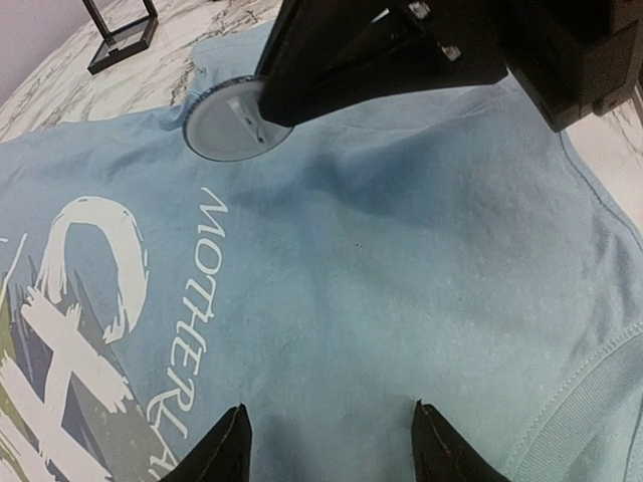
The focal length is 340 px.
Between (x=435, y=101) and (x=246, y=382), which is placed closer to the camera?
(x=246, y=382)

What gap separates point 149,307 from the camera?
5.23 inches

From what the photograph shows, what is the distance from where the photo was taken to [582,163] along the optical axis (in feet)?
0.465

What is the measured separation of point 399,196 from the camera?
0.462 feet

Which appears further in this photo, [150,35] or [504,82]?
[150,35]

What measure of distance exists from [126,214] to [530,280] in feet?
0.636

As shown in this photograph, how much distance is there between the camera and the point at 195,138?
0.350ft

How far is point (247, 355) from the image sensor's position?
0.391ft

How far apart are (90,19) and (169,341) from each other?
58.3cm

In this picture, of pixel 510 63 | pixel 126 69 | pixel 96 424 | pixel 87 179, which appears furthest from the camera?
pixel 126 69

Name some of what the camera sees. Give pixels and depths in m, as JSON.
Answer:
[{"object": "collar", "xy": [573, 402], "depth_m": 0.090}, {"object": "brooch", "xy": [226, 126], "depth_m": 0.108}]

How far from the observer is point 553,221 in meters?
0.125

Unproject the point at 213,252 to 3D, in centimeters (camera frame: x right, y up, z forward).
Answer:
(-4.9, -0.2, 14.1)

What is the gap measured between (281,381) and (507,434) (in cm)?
8.2

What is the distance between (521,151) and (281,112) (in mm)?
118

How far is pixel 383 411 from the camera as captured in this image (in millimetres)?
105

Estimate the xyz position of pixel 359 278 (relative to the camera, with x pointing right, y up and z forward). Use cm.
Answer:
(1.2, -1.2, 12.8)

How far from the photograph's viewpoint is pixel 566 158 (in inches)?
5.62
